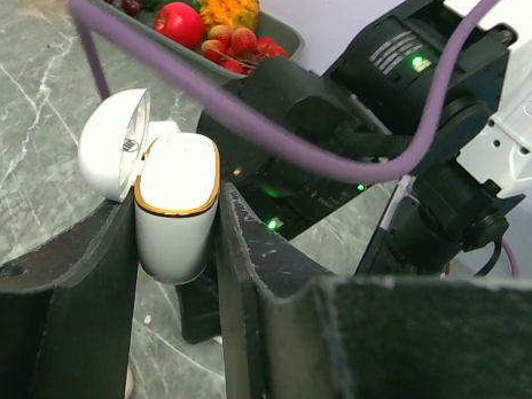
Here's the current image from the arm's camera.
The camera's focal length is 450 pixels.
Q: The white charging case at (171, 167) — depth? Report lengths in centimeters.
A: Its depth is about 12.5 centimeters.
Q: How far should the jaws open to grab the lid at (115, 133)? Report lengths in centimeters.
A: Somewhere near 1.8 centimeters.
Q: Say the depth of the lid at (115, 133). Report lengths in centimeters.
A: Close to 11.6 centimeters.
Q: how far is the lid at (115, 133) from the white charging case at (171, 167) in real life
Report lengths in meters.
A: The distance is about 0.019 meters.
